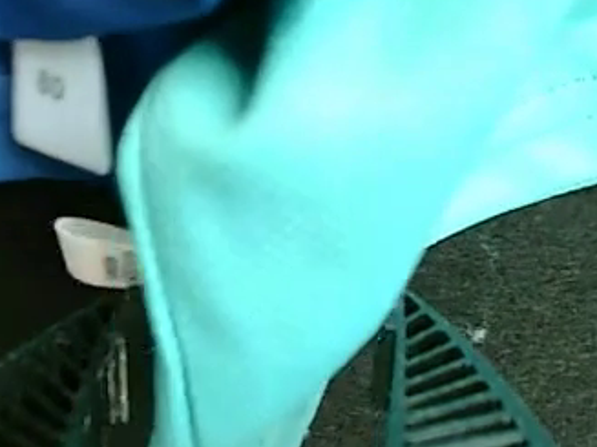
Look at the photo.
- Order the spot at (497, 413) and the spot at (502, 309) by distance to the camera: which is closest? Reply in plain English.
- The spot at (497, 413) is closer.
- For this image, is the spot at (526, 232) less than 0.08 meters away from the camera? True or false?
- False
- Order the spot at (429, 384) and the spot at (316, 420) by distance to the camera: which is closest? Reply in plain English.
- The spot at (429, 384) is closest.
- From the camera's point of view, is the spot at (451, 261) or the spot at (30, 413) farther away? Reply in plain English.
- The farther one is the spot at (451, 261).
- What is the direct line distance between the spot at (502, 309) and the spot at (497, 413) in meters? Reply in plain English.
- roughly 0.060 meters
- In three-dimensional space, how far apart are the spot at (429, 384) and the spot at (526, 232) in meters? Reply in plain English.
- Roughly 0.056 meters.
